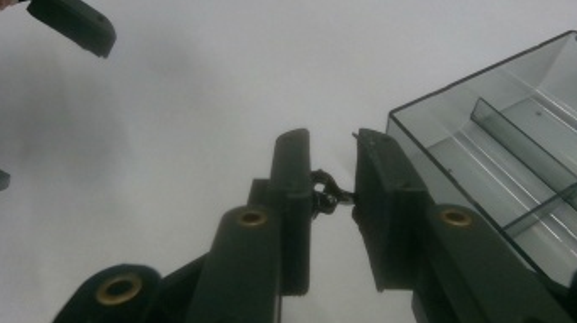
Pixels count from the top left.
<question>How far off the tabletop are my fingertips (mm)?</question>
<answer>The tips are 77 mm up.</answer>
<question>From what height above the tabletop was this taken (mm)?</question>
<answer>The camera is at 169 mm.</answer>
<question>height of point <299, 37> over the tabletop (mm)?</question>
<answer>Its height is 0 mm.</answer>
